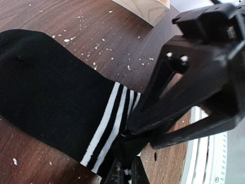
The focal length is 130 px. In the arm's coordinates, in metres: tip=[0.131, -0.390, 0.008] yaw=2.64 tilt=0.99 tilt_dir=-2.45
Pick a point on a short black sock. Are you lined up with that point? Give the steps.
Short black sock: pixel (58, 92)
Going straight down, the gripper lands at: (127, 161)
Error right in the image ≈ -0.060 m
Error up in the image ≈ 0.048 m
Image right, in the arm's axes = (cos(yaw), sin(yaw)) = (cos(2.64), sin(2.64)) = (-0.877, 0.481)
Image up, in the arm's axes = (-sin(yaw), cos(yaw)) = (-0.481, -0.877)
Move = error right · image right + error up · image up = -0.060 · (-0.877, 0.481) + 0.048 · (-0.481, -0.877) = (0.030, -0.071) m
Target = tip + move = (0.131, -0.390) + (0.030, -0.071) = (0.161, -0.461) m
Distance to move = √(0.030² + (-0.071)²) = 0.077 m
Lined up (within 0.02 m)? 0.077 ≥ 0.02, so no
